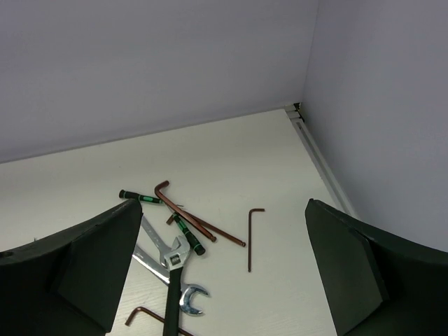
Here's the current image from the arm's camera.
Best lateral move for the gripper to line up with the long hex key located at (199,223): left.
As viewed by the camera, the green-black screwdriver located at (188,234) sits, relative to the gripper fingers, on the left.
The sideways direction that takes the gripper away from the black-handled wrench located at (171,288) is right.
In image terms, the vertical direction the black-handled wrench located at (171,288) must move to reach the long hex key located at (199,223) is up.
